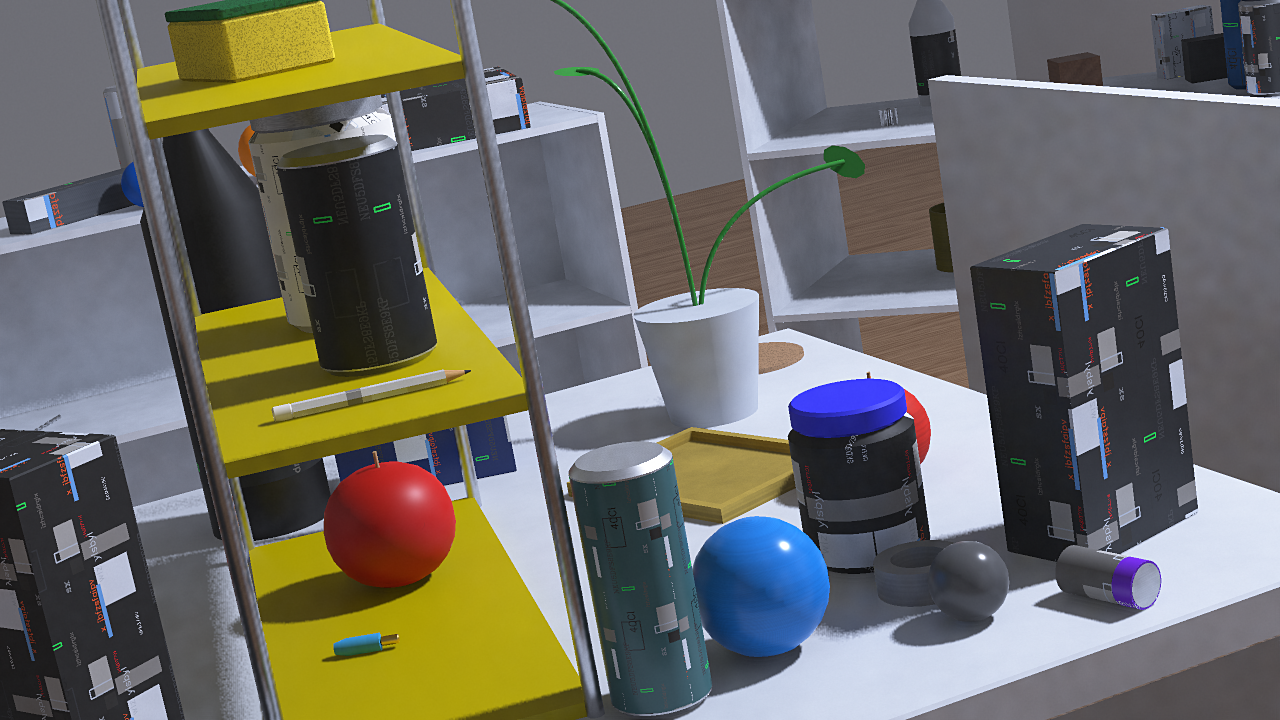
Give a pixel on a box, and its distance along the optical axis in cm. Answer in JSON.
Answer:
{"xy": [1086, 389], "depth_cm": 110.1}

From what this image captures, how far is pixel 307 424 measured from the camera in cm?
101.8

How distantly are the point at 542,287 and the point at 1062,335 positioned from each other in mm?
1689

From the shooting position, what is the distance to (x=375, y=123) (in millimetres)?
1204

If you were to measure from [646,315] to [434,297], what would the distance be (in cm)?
28.0

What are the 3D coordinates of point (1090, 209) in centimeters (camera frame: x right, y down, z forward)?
(35.8, -11.9, 160.6)

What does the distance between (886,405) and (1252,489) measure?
0.232 metres

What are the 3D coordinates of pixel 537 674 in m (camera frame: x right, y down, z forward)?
(-0.055, 0.169, 1.088)

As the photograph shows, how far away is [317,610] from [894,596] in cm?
36.4

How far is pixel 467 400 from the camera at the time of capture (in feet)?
3.312

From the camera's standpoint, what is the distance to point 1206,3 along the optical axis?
17.945ft

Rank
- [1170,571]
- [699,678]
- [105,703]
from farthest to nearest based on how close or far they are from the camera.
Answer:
[1170,571]
[699,678]
[105,703]

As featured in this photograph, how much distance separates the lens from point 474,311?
2.659 metres

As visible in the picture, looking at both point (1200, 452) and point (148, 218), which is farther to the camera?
point (1200, 452)

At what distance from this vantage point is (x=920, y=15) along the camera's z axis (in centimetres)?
265.3

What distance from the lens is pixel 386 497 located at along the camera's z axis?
1227 mm

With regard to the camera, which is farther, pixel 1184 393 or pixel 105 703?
pixel 1184 393

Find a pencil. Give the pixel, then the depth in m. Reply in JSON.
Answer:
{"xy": [365, 394], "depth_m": 1.038}

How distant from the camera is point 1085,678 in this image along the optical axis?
101.9cm
